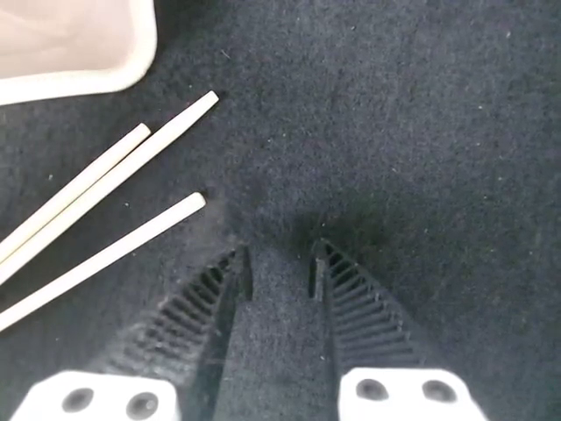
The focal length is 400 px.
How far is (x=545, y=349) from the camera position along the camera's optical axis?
0.132 meters

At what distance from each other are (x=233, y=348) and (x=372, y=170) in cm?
8.2

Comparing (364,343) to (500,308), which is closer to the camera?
(364,343)

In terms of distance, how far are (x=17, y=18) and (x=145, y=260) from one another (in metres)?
0.102

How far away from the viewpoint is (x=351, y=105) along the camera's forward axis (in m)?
0.136

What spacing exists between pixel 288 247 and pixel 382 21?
83 mm

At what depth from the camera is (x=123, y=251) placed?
0.151 metres

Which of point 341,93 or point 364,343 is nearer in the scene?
point 364,343

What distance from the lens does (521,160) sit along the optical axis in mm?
130

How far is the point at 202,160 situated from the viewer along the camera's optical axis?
14.5 centimetres

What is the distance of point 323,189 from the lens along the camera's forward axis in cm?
14.0

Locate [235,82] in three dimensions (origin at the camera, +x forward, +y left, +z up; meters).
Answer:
(0.141, 0.014, 0.044)

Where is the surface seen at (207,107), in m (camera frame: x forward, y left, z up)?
(0.142, 0.024, 0.035)

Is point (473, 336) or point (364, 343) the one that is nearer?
point (364, 343)

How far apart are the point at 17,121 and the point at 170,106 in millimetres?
61

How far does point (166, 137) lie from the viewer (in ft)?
0.476

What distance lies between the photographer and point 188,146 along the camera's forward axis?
14.5 centimetres
